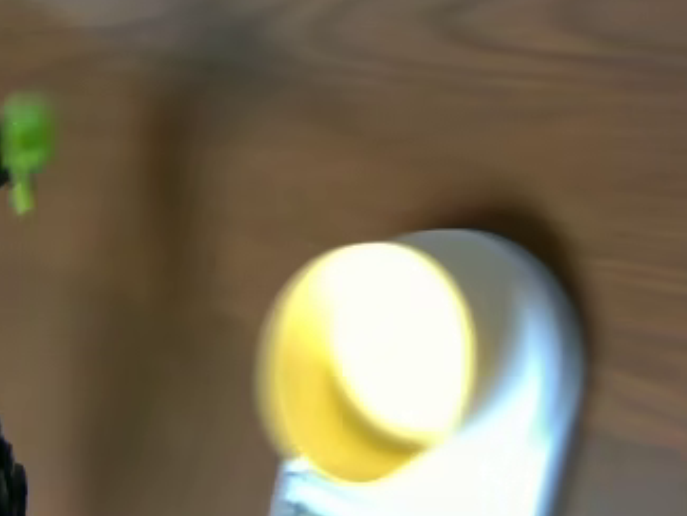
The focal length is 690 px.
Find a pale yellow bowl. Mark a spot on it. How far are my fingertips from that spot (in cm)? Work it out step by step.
Where the fingertips would meet: at (334, 464), depth ≈ 9.5 cm
Pale yellow bowl: at (368, 356), depth ≈ 37.8 cm
Ahead = object depth - fingertip depth = 37.8 - 9.5 = 28.3 cm
Right of the fingertips ≈ 1.8 cm
Down from the fingertips ≈ 4.4 cm
Straight-line distance = √(ahead² + right² + down²) = √(28.3² + 1.8² + 4.4²) = 28.7 cm
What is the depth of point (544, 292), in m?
0.352
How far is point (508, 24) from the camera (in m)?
0.449
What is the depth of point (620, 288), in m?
0.356
